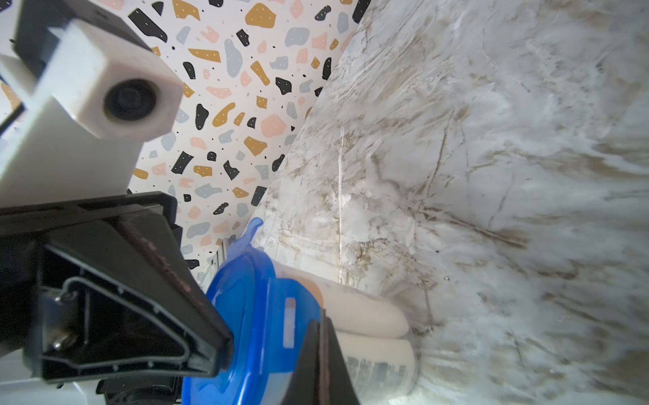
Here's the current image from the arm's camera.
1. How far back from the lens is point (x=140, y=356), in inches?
About 3.8 inches from the camera.
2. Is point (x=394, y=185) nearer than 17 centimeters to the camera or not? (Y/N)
N.
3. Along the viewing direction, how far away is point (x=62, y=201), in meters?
Looks like 0.101 meters.
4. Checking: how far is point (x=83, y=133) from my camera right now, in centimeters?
9.2 centimeters from the camera.
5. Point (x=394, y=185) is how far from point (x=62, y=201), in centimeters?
I get 24.9 centimeters.
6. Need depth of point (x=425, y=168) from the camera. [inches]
Depth: 9.1 inches.
